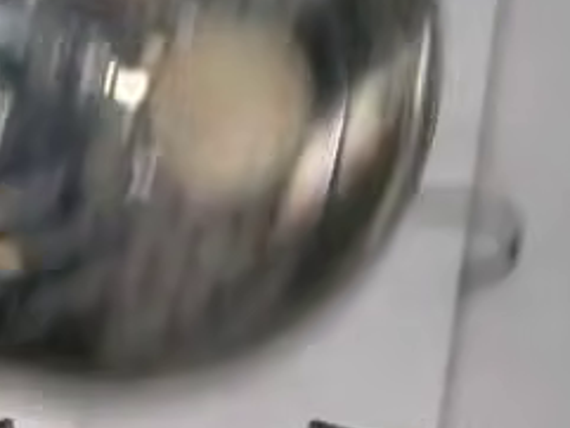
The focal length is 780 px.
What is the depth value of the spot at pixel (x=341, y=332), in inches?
~21.6 inches.
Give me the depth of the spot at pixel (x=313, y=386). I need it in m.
~0.535 metres.
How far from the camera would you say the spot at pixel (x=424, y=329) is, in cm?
~57.7 centimetres.
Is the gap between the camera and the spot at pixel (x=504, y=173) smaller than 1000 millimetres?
Yes.
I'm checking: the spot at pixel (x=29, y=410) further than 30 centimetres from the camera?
Yes.
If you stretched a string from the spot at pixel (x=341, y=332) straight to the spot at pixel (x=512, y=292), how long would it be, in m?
~0.128 metres.
